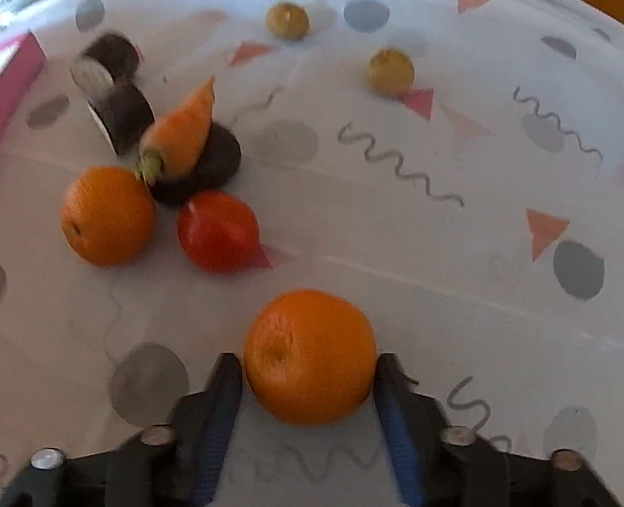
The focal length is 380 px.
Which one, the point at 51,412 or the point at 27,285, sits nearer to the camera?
the point at 51,412

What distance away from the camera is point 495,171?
169 millimetres

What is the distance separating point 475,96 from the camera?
194 mm

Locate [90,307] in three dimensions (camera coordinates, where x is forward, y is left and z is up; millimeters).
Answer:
(134, 89, -21)

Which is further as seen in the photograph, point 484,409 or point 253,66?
point 253,66

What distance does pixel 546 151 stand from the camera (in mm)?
177

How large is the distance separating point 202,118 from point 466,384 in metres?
0.140

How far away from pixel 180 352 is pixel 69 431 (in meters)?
0.056

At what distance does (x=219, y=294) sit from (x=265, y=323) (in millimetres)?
38

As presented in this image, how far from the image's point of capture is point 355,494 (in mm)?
107

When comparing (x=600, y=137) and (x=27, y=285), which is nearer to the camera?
(x=27, y=285)

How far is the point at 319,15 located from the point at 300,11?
0.089 ft

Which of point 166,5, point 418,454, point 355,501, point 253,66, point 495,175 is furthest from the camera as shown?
point 166,5

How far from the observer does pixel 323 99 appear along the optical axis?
18.9 cm

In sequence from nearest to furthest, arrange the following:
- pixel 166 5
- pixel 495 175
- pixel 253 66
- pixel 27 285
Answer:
1. pixel 27 285
2. pixel 495 175
3. pixel 253 66
4. pixel 166 5

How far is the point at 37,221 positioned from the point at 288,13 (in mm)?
182

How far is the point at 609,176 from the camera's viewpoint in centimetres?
17.2

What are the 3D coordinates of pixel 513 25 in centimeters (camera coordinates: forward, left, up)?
(19.9, -13.7, 15.5)

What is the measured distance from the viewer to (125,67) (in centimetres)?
17.8

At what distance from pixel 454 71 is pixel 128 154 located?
192 mm

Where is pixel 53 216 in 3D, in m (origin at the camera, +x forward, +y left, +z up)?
(0.153, 0.124, 0.018)

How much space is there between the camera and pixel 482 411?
0.120 meters

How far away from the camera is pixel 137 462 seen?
0.210 ft
